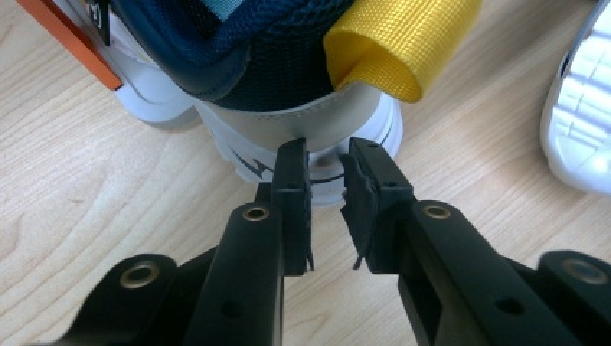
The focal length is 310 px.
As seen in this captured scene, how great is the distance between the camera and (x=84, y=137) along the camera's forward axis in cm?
16.7

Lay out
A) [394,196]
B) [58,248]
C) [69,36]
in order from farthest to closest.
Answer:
[58,248] > [69,36] > [394,196]

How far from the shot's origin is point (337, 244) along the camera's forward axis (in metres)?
0.16

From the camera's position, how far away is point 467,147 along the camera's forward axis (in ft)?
0.56

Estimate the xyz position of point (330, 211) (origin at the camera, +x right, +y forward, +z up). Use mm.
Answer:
(13, 164, -20)

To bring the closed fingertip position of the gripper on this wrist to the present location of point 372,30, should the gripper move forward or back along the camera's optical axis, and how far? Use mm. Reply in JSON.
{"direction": "back", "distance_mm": 46}

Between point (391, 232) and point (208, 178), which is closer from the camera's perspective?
point (391, 232)

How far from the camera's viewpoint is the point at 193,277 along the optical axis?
0.07 metres

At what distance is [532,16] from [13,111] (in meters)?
0.30

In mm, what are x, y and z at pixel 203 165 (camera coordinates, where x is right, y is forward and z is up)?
(-54, 167, 4)

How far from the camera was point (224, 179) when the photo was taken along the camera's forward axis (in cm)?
16.6

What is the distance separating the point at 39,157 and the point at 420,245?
19.5 cm

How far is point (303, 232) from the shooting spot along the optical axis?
0.266 ft

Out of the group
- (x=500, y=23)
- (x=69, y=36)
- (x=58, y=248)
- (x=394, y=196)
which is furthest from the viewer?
(x=500, y=23)

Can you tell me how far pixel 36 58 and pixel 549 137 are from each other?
266 mm

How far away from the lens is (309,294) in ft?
0.52

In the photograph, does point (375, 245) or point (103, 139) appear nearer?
point (375, 245)

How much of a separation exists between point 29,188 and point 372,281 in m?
0.19

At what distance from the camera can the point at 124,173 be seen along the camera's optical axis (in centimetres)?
16.5

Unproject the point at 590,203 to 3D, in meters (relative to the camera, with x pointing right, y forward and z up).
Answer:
(0.153, 0.167, -0.017)

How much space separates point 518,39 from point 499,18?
0.055ft

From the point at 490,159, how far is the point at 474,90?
40mm

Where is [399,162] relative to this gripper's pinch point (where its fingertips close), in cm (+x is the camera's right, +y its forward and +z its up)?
(4.6, 6.1, 0.1)

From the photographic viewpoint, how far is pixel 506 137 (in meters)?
0.17

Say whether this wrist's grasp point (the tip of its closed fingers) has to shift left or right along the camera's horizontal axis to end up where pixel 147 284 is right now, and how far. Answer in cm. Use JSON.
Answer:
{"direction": "left", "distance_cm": 3.4}

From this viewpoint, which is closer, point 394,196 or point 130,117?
point 394,196

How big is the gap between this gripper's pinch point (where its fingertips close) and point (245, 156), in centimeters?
4.8
